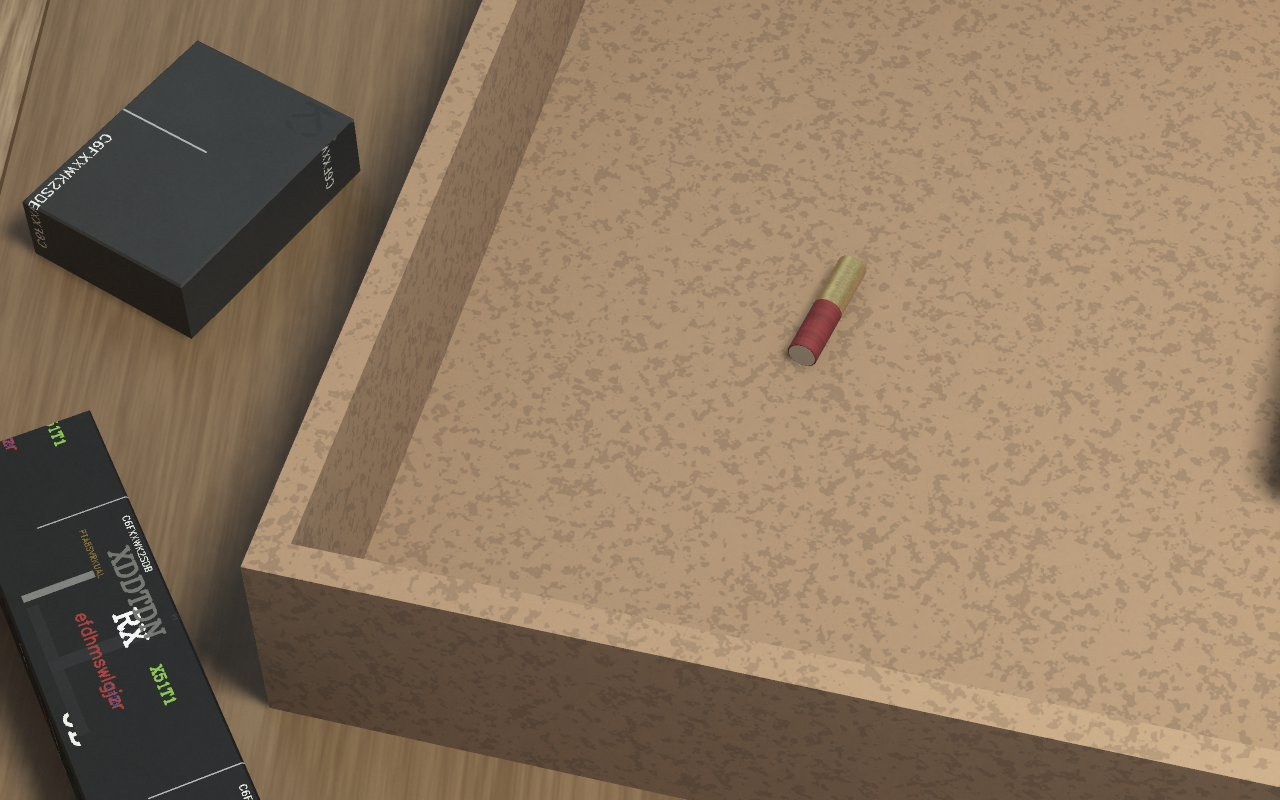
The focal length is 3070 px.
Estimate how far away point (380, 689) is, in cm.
92.9
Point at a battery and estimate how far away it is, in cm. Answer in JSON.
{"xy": [827, 310], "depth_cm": 103.5}
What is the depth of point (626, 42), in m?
1.131
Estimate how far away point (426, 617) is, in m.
0.891
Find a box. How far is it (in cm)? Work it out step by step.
Location: (193, 188)
Endpoints: (93, 284), (290, 87)
Span in the image = √((290 - 93)² + (284 - 87)²) = 279 px
Physical span ≈ 9.9 cm
Depth = focal length × physical span / span in the image = 3070 × 9.9 / 279 = 108.9 cm
